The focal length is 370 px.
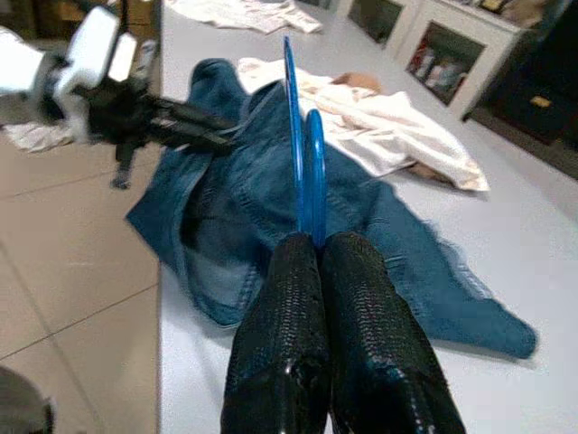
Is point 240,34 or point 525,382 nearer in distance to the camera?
point 525,382

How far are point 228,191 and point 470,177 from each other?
0.44m

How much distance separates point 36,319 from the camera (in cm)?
92.7

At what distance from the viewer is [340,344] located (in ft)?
0.20

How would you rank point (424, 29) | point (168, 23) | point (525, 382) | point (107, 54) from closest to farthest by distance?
point (107, 54), point (525, 382), point (168, 23), point (424, 29)

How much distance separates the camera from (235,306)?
0.977 ft

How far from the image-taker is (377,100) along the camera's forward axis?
1.878 feet

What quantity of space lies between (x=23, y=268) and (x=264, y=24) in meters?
0.95

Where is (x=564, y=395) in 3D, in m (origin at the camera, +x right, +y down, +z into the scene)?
(0.264, 0.175, 0.349)

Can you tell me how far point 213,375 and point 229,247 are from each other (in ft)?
0.34

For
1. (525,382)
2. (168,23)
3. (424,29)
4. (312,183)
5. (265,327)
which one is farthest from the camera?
(424,29)

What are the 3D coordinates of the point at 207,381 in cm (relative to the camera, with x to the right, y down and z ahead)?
(-6.0, 12.1, 26.2)

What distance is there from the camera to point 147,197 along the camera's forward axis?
31.8cm

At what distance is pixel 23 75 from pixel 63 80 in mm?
34

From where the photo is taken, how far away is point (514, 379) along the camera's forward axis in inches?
13.58

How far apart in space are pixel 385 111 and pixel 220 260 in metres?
0.38

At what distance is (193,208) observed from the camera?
320 millimetres

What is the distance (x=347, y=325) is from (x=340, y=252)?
0.02 metres

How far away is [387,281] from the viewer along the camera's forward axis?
73 mm

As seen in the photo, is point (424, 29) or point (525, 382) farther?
point (424, 29)

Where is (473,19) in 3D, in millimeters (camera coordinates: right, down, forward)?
(640, -674, 1250)

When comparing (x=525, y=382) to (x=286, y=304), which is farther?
(x=525, y=382)

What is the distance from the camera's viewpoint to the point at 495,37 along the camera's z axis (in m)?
1.23
